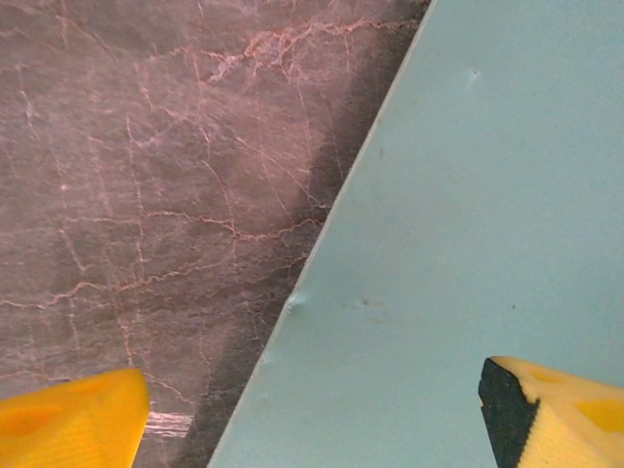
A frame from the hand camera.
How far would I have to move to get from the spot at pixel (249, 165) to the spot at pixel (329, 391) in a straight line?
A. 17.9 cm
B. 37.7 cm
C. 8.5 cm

C

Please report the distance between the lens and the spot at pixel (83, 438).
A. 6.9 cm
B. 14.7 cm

A

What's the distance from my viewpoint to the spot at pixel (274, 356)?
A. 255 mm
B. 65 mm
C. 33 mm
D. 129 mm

D

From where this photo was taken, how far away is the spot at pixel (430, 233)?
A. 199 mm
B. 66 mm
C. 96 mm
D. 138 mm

D

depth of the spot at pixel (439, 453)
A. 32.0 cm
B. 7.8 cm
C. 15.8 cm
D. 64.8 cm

C

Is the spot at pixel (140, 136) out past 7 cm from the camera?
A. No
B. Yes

B

